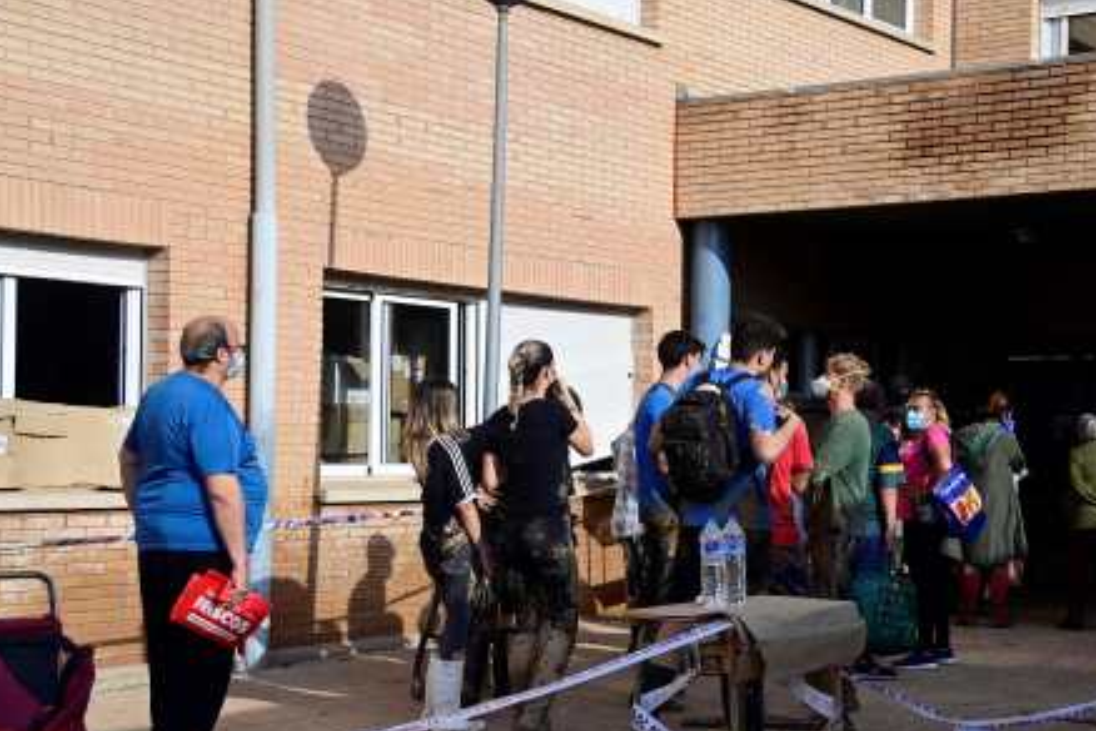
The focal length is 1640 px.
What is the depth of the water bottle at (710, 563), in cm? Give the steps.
Edge pixels: (712, 519), (712, 606)
Real span ≈ 33.8 cm
Apparent span = 606 - 519 = 87 px
Depth = focal length × real span / apparent span = 1640 × 33.8 / 87 = 637.1 cm
